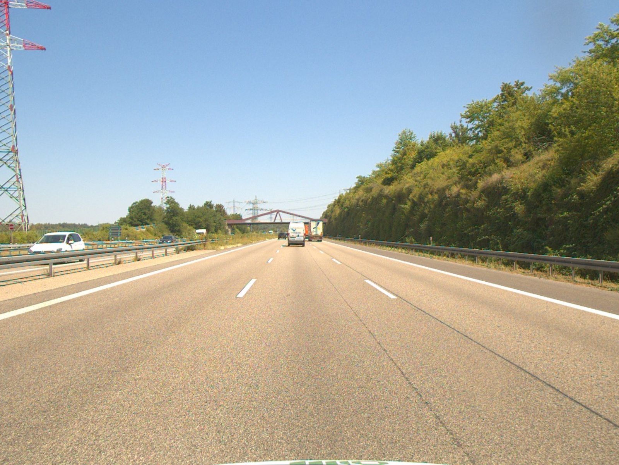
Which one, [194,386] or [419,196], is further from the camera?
[419,196]

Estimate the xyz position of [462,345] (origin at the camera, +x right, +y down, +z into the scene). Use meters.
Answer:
(2.16, 1.51, 8.85)

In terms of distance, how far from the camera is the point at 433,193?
5871 centimetres

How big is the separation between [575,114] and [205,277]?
19.8m

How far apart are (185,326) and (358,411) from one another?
17.5ft

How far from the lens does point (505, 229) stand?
37975mm

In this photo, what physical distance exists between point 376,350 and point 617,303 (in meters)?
8.61

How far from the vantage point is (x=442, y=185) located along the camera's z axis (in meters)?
56.6

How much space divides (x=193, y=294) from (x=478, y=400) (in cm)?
1068

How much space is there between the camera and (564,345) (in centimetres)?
892

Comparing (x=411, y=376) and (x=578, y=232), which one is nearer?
(x=411, y=376)

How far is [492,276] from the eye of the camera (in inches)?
919

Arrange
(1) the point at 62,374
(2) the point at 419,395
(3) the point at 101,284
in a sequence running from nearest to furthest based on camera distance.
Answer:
(2) the point at 419,395, (1) the point at 62,374, (3) the point at 101,284

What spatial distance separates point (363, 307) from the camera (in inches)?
519

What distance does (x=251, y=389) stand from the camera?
6.24 m

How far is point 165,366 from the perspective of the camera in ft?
23.6

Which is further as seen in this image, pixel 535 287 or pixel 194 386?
pixel 535 287

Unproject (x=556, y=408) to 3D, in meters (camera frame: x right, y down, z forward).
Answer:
(2.19, 1.48, 5.54)

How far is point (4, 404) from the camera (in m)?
5.54

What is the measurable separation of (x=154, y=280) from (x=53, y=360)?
12.3m

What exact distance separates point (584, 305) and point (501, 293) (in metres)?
3.12

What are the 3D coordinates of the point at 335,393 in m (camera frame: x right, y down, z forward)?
(0.25, 1.49, 6.11)

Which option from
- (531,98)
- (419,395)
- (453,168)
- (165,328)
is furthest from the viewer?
(453,168)
